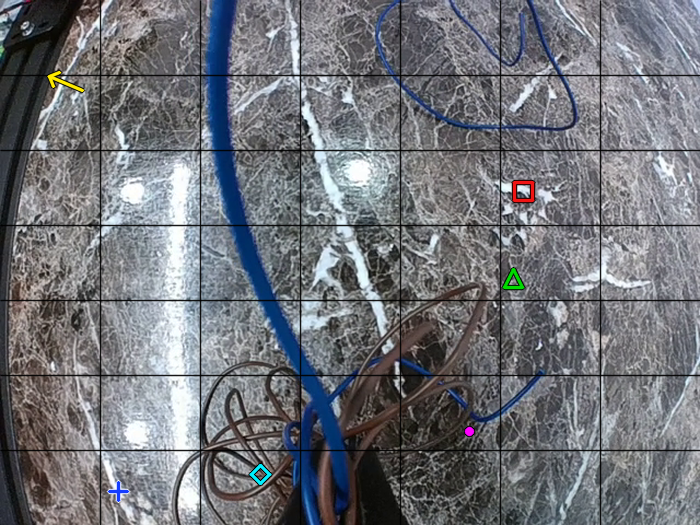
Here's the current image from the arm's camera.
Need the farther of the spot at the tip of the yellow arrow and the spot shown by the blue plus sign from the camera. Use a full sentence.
Of the spot at the tip of the yellow arrow and the spot shown by the blue plus sign, the one sitting further away is the spot at the tip of the yellow arrow.
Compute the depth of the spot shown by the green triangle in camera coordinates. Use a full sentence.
By my estimate, the spot shown by the green triangle is 18.4 cm from the camera.
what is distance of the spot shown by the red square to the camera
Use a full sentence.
The distance between the camera and the spot shown by the red square comes out to 19.3 cm.
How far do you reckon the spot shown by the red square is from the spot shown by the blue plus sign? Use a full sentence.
The estimated distance from the spot shown by the blue plus sign to the spot shown by the red square is 28.4 cm.
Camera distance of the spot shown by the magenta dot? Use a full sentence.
From the lens, the spot shown by the magenta dot is about 17.0 cm away.
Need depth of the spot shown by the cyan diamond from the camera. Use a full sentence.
From the lens, the spot shown by the cyan diamond is about 16.3 cm away.
